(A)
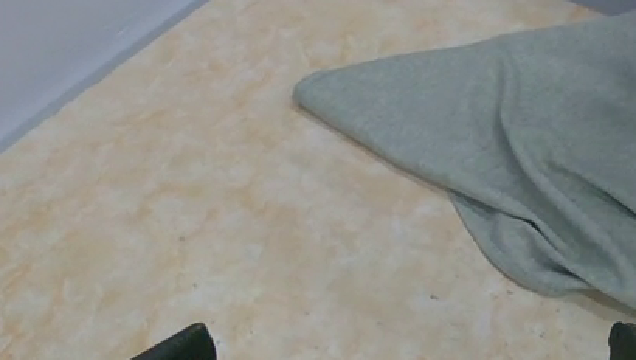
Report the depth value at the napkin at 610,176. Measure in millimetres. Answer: 534 mm.
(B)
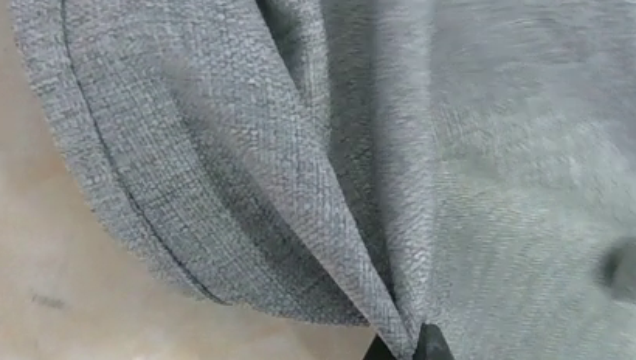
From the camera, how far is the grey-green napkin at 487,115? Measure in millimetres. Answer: 181 mm.
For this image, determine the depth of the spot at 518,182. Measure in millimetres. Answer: 190 mm.
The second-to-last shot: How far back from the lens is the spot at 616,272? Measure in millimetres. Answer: 456 mm.
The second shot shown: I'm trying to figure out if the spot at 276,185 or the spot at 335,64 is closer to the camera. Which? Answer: The spot at 276,185.
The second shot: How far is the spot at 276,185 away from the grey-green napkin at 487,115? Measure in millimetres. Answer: 73 mm.
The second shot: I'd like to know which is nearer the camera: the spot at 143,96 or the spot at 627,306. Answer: The spot at 143,96.
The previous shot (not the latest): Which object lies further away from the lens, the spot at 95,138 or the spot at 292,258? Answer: The spot at 95,138.
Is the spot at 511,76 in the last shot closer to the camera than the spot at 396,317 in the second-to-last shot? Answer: Yes.
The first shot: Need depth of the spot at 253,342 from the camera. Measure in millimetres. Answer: 480 mm.
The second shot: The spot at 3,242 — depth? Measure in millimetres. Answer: 154 mm.
